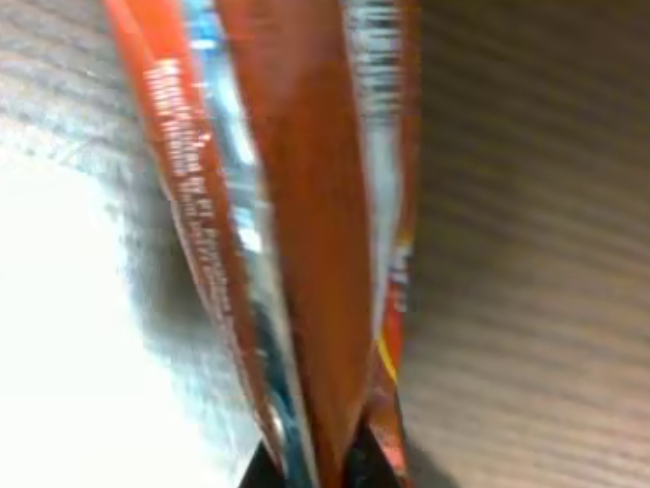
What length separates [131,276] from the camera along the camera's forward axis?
8.9 cm

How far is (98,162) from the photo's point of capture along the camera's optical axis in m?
0.083

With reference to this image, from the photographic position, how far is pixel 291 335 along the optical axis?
68 millimetres

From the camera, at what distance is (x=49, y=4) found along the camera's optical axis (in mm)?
76

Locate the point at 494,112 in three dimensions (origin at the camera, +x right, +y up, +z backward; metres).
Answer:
(0.027, 0.021, -0.092)

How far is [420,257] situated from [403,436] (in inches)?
1.42

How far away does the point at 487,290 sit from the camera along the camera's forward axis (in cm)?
10.2

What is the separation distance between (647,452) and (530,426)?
0.030m

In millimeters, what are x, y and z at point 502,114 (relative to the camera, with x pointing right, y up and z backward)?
(28, 21, -92)

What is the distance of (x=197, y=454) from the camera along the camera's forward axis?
102mm

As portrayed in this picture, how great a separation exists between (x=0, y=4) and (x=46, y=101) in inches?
0.53

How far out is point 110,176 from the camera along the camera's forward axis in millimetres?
84

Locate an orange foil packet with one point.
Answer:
(276, 211)

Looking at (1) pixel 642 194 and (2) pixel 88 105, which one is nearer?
(2) pixel 88 105

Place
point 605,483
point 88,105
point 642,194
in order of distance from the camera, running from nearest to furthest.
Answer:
1. point 88,105
2. point 642,194
3. point 605,483

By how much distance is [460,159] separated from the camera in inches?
3.67

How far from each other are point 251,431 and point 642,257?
79 mm

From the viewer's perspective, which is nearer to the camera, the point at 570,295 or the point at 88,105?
the point at 88,105
